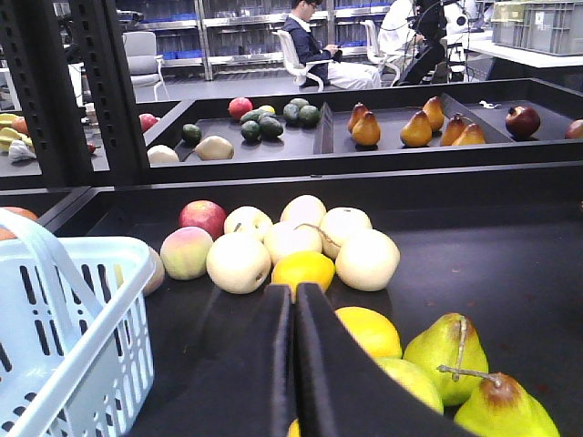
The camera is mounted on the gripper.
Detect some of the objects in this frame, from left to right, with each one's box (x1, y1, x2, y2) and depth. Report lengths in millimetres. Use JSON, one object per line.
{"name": "white plastic basket", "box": [0, 208, 155, 437], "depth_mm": 296}
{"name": "red apple", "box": [179, 199, 227, 240], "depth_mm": 716}
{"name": "red apple", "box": [229, 97, 253, 120], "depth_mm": 1478}
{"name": "green avocado", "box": [241, 120, 261, 142], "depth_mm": 1261}
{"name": "green avocado", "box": [259, 117, 283, 139], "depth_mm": 1278}
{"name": "yellow lemon", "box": [271, 250, 335, 301], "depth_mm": 564}
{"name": "green avocado", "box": [299, 105, 321, 127], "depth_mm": 1372}
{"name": "yellow lemon", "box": [335, 307, 403, 358], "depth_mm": 448}
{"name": "green pear", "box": [403, 313, 488, 406], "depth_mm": 400}
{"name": "green pear", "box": [454, 373, 559, 437], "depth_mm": 329}
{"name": "red apple", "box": [506, 106, 540, 139], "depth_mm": 1109}
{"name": "gray plastic crate", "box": [521, 1, 583, 56], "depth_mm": 1986}
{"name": "red apple", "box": [565, 119, 583, 138], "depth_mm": 986}

